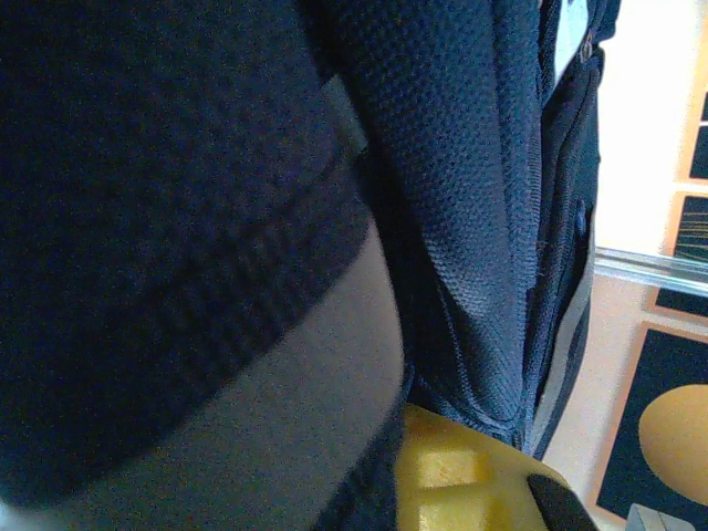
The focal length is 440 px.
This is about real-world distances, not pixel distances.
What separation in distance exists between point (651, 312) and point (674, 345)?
0.209ft

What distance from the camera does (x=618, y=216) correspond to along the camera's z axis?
2.246 feet

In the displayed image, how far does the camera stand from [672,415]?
2.261 feet

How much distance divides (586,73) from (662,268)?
65.6cm

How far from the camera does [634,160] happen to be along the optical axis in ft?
1.796

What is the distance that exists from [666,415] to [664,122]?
48.1cm

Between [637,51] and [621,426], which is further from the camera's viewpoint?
[621,426]

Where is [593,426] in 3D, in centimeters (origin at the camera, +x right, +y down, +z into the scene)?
(40.5, 26.5, 72.7)

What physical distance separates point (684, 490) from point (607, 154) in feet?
1.696

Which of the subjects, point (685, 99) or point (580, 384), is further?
point (580, 384)

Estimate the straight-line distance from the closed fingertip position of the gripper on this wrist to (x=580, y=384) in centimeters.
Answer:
79.2

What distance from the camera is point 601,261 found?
0.802m

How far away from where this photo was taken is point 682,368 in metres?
0.706

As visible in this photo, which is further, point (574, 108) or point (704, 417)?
point (704, 417)

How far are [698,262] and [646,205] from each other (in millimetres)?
191

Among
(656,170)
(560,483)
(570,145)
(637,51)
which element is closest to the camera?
(560,483)

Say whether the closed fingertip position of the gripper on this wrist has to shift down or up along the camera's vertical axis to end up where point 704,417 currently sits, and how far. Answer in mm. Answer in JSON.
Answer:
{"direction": "down", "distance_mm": 197}

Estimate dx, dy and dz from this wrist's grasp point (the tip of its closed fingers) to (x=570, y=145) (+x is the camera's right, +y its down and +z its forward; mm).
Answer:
(116, -100, 140)

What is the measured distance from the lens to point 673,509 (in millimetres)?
648

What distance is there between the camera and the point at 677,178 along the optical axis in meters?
0.547

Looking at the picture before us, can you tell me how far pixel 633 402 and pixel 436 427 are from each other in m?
0.805

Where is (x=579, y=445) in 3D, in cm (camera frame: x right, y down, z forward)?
(38.0, 29.6, 72.6)

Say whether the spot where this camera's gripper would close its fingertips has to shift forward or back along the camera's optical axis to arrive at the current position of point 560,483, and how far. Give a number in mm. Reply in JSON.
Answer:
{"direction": "back", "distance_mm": 31}

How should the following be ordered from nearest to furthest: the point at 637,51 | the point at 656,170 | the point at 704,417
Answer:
the point at 637,51 → the point at 656,170 → the point at 704,417

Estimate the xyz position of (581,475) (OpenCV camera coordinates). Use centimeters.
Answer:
(37.6, 33.9, 71.0)

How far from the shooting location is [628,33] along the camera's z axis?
390mm

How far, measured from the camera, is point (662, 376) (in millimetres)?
713
